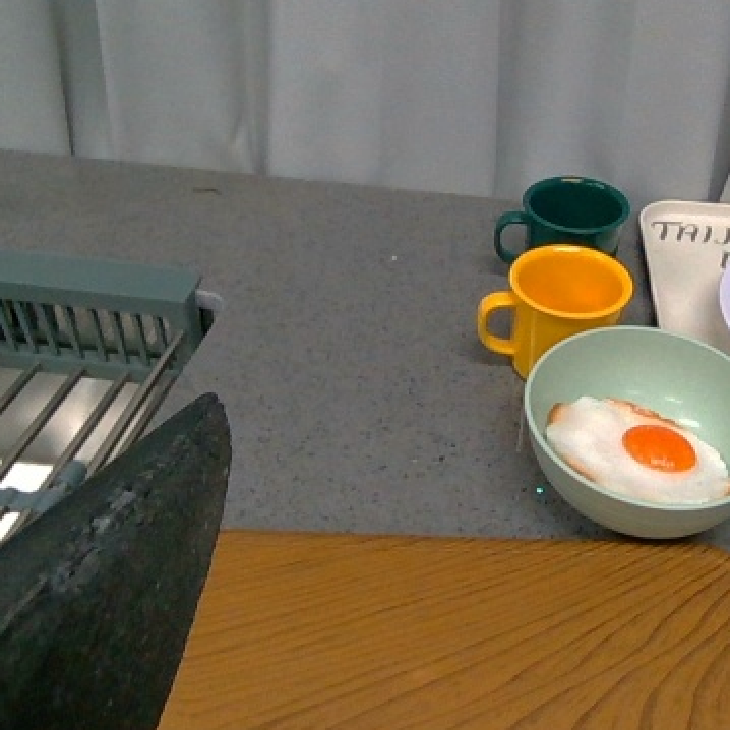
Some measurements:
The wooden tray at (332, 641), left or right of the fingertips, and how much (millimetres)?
Roughly 78mm left for the wooden tray at (332, 641).
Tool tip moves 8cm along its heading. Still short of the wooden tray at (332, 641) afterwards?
Yes
